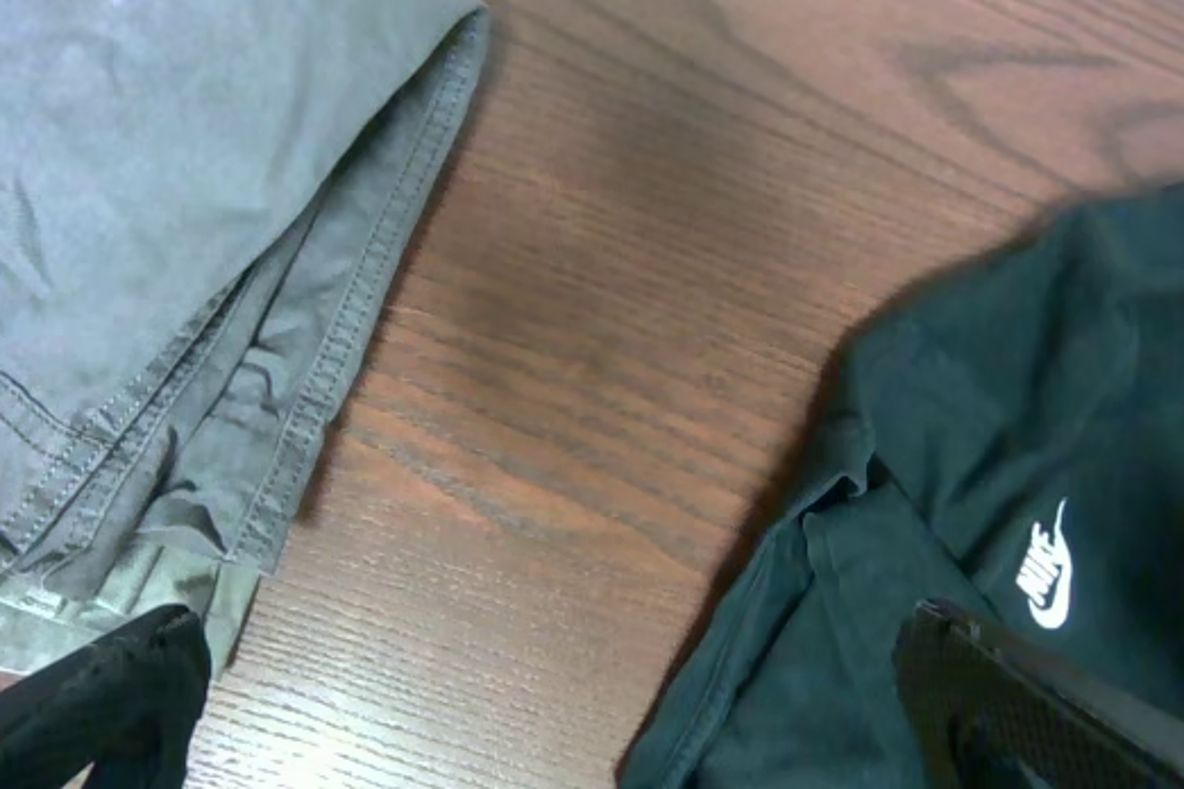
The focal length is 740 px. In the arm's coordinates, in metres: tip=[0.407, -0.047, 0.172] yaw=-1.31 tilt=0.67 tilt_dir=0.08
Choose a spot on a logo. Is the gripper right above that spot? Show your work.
Logo: at (1044, 577)
Spot straight below the gripper: (482, 572)
Error right in the image ≈ 0.220 m
Error up in the image ≈ -0.001 m
Image right, in the arm's axes = (cos(yaw), sin(yaw)) = (cos(-1.31), sin(-1.31)) = (0.258, -0.966)
Image up, in the arm's axes = (-sin(yaw), cos(yaw)) = (0.966, 0.258)
Move = error right × image right + error up × image up = 0.220 × (0.258, -0.966) + (-0.001) × (0.966, 0.258) = (0.056, -0.213) m
Target = tip + move = (0.407, -0.047) + (0.056, -0.213) = (0.463, -0.260) m
Distance to move = √(0.056² + (-0.213)²) = 0.220 m
Lined up (within 0.02 m)? 0.220 ≥ 0.02, so no
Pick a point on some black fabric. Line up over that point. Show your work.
Black fabric: at (1051, 416)
Spot straight below the gripper: (482, 572)
Error right in the image ≈ 0.227 m
Error up in the image ≈ 0.063 m
Image right, in the arm's axes = (cos(yaw), sin(yaw)) = (cos(-1.31), sin(-1.31)) = (0.258, -0.966)
Image up, in the arm's axes = (-sin(yaw), cos(yaw)) = (0.966, 0.258)
Move = error right × image right + error up × image up = 0.227 × (0.258, -0.966) + 0.063 × (0.966, 0.258) = (0.119, -0.203) m
Target = tip + move = (0.407, -0.047) + (0.119, -0.203) = (0.526, -0.250) m
Distance to move = √(0.119² + (-0.203)²) = 0.235 m
Lined up already (within 0.02 m)? 0.235 ≥ 0.02, so no
